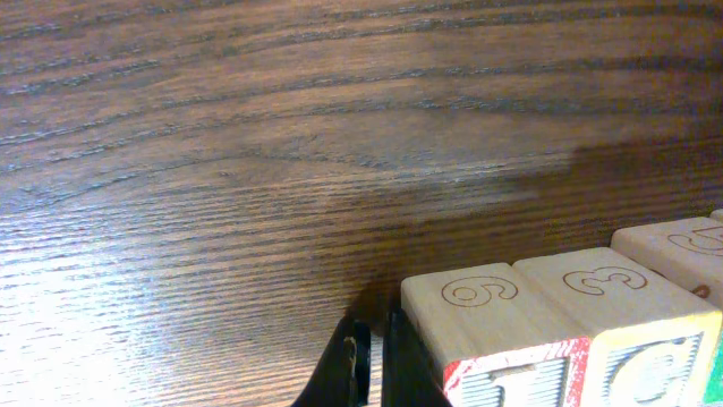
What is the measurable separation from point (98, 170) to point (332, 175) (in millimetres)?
48

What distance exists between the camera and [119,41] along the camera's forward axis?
6.8 centimetres

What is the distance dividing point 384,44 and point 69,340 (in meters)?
0.099

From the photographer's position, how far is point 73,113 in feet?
0.233

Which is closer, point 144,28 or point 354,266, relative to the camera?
point 144,28

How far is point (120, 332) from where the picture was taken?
0.087 meters

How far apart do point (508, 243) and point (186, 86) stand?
0.083 meters

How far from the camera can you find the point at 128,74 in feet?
0.231

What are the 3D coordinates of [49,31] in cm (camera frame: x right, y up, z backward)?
(-5.7, 3.1, -6.6)

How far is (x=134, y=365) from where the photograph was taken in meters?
0.091

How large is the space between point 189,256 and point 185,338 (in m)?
0.023

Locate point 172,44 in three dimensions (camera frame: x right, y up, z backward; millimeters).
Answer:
(-36, 30, -70)

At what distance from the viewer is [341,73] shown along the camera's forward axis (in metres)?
0.076

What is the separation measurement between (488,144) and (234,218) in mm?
61

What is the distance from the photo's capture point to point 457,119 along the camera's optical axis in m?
0.083

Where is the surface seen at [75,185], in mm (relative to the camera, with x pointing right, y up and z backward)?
(-59, 4, -75)

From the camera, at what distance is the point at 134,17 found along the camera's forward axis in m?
0.068

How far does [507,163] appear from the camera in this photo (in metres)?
0.088

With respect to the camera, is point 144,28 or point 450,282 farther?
point 450,282

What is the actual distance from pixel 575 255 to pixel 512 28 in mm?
59
